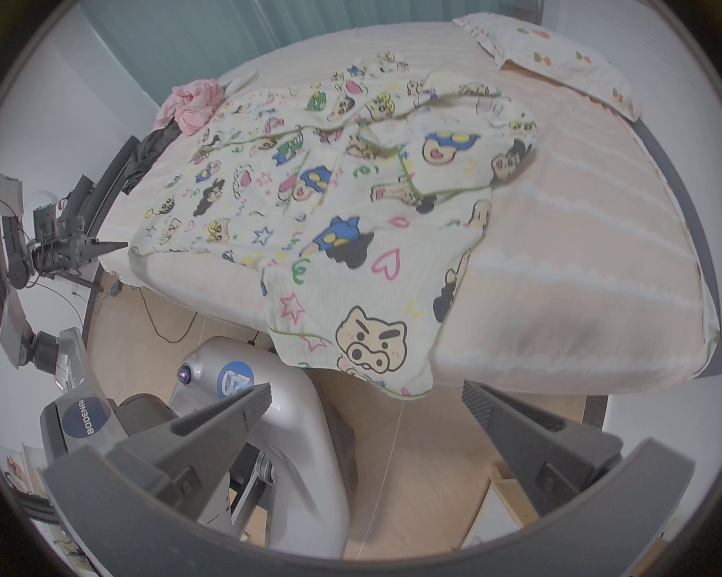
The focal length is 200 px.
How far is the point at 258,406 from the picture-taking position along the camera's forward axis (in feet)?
0.257

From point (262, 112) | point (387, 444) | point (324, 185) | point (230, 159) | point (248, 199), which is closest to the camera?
point (324, 185)

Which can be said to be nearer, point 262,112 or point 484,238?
point 484,238

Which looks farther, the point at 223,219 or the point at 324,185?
the point at 223,219

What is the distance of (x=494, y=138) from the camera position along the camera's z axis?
0.128 meters

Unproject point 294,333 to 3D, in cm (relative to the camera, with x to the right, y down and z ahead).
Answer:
(-5.7, 3.8, 16.8)

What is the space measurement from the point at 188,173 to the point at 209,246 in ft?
0.815

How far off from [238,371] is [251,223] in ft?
0.994

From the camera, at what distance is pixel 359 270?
0.147m

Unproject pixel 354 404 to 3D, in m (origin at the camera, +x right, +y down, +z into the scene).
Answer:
(-0.018, 0.316, 0.511)

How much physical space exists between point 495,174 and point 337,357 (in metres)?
0.212

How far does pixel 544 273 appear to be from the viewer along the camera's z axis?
0.130 meters

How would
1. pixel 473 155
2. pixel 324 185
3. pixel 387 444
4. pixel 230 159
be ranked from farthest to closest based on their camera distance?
pixel 387 444 → pixel 230 159 → pixel 324 185 → pixel 473 155

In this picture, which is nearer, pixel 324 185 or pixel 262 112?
pixel 324 185

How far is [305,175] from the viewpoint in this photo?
0.653 ft

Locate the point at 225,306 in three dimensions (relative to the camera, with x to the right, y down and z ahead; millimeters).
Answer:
(-152, 21, 202)

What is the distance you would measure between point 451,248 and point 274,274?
13.7 centimetres

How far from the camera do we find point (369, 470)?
1.455 feet

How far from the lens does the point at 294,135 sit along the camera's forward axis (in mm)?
233

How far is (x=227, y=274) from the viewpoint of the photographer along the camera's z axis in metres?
0.194

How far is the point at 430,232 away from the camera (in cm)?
14.1

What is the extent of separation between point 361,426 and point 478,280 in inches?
20.48
